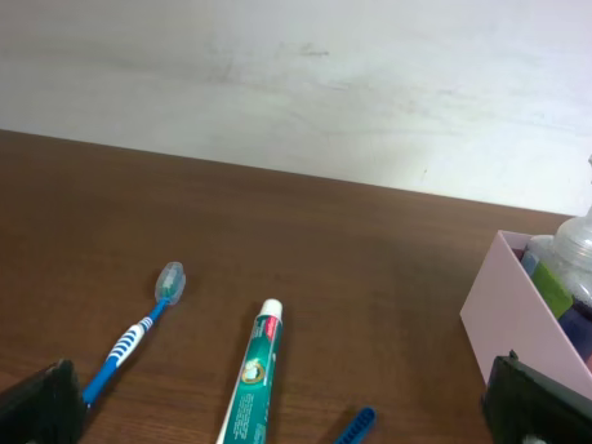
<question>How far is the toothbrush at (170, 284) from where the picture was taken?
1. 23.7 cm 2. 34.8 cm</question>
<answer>2</answer>
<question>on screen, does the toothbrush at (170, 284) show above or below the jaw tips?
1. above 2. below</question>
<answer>1</answer>
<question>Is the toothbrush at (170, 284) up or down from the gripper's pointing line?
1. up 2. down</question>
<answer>2</answer>
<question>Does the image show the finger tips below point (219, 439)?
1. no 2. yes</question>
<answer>1</answer>
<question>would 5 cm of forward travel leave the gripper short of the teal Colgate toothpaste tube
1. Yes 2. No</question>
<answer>1</answer>
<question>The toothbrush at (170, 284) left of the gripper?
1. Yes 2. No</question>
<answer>1</answer>
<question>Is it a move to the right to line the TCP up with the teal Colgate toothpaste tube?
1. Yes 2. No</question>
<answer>2</answer>
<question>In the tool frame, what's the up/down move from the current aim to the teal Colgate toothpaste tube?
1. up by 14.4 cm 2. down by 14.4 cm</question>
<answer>2</answer>
